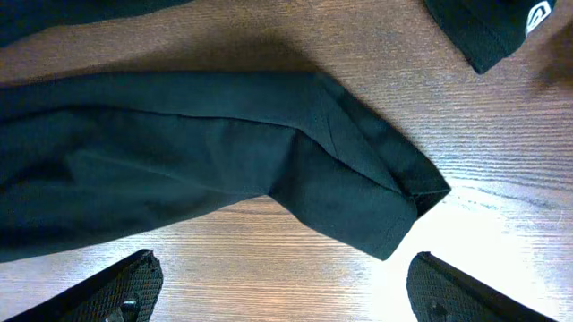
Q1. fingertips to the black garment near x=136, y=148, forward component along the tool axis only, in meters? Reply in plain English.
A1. Roughly 0.11 meters ahead of the tips.

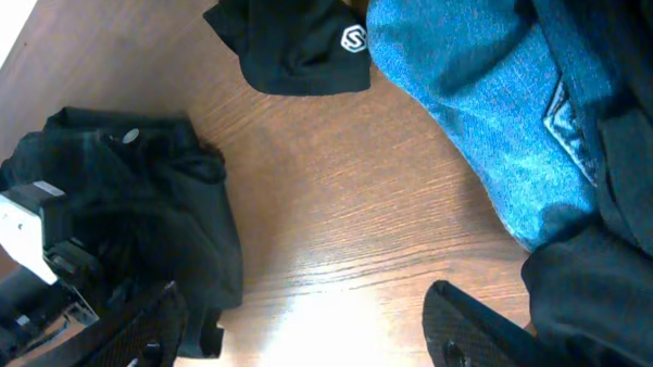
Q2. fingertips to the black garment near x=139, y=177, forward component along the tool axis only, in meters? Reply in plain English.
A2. Roughly 0.23 meters ahead of the tips.

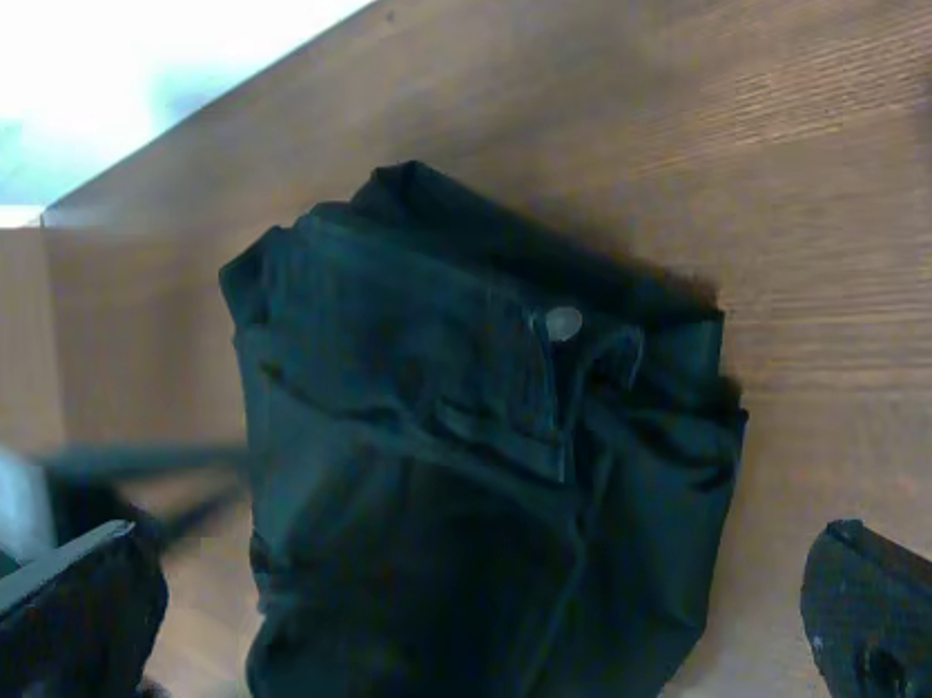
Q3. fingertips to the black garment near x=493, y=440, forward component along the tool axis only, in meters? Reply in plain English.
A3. Roughly 0.17 meters ahead of the tips.

